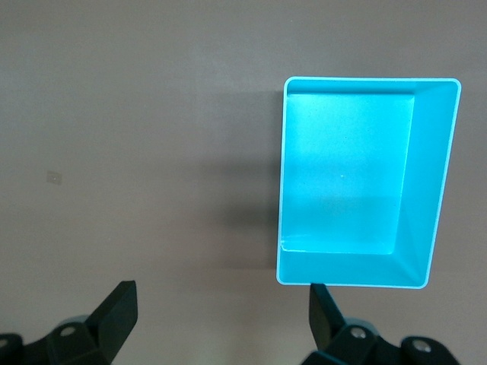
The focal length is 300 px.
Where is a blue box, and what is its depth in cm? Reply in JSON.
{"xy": [367, 141], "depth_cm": 51.4}
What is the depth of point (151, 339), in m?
0.63
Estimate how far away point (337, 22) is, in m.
0.47
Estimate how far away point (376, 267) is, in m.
0.51
